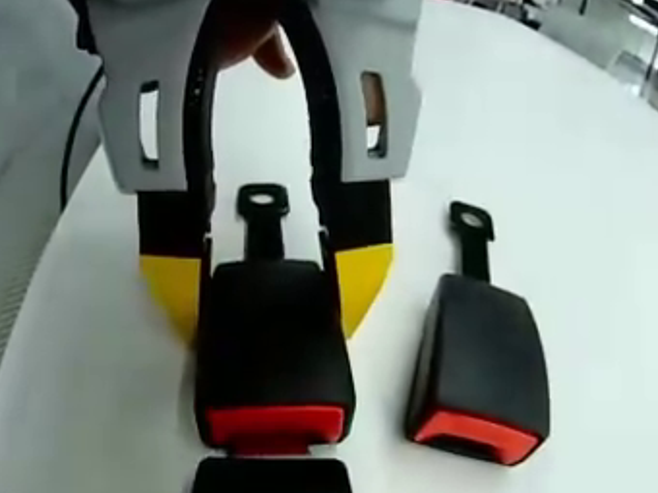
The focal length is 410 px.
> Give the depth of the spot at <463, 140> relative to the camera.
36.3 cm
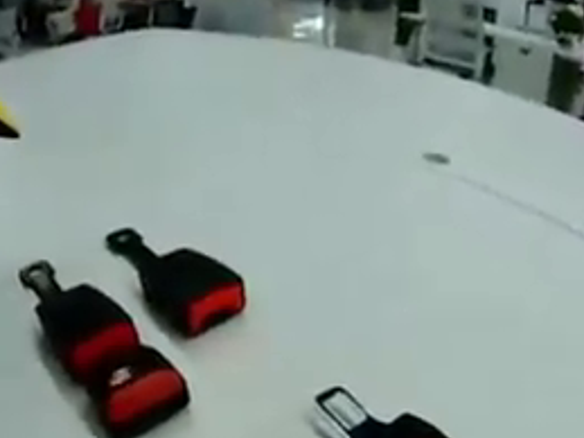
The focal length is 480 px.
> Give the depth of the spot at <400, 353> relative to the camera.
31.7 cm
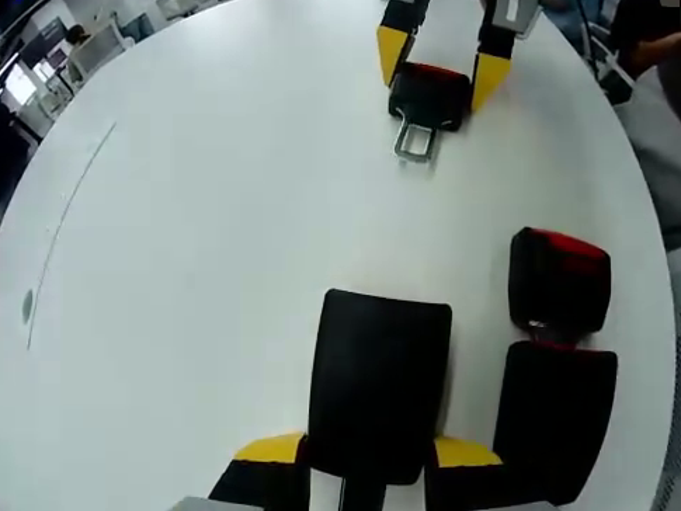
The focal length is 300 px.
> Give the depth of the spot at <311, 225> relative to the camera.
15.9 cm
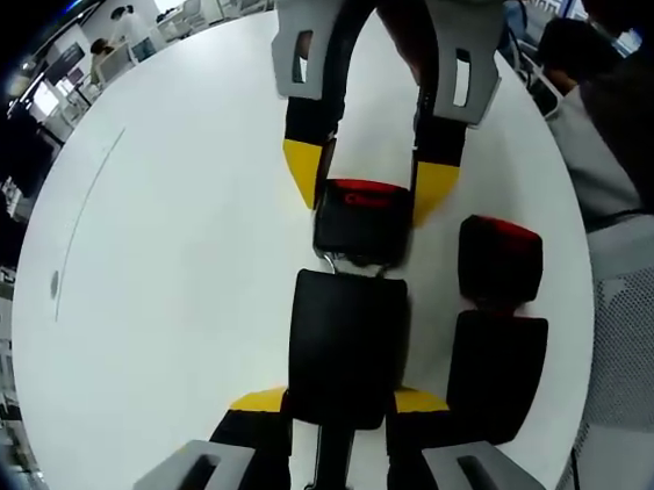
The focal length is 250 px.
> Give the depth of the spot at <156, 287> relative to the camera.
14.8 cm
